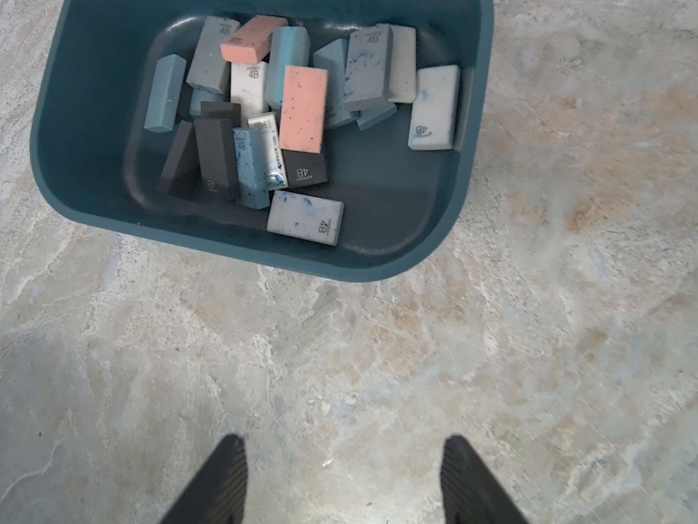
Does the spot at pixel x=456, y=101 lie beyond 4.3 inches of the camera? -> Yes.
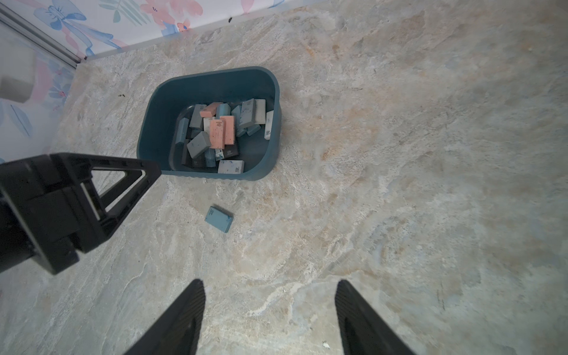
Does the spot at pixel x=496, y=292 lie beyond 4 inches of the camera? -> Yes.
